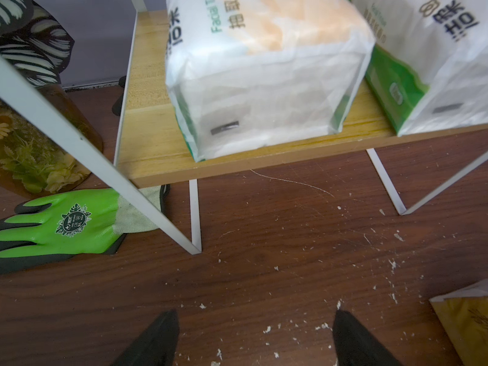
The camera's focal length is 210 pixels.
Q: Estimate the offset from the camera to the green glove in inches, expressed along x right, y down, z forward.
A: (-9.6, 1.4, 10.5)
